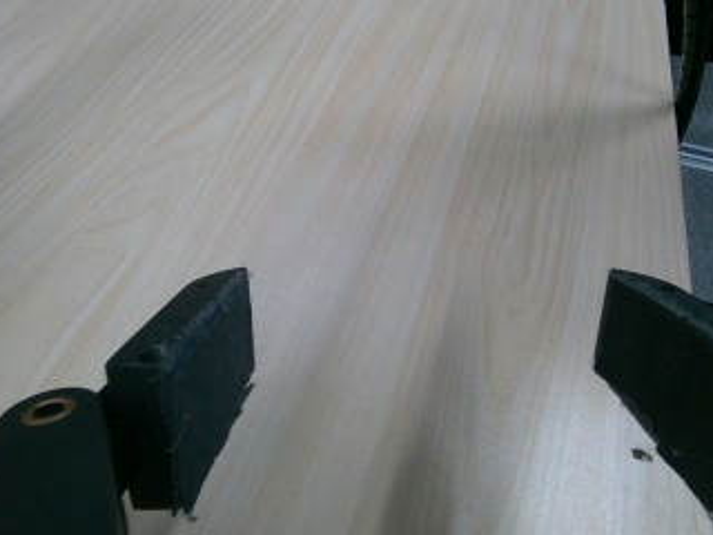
point (694,190) depth estimate = 44.0in
point (694,190) → point (370,266) length = 48.8in
farther object (point (370,266) | point (511,467)) = point (370,266)
Distance (point (112,491), point (114,47)) = 12.7in
estimated 3D distance, point (511,467) to point (165,357) = 4.9in
depth reading for point (165,357) = 2.8in
camera distance point (248,137) minus point (112,491) = 7.8in
point (114,47) range from camera = 12.0in
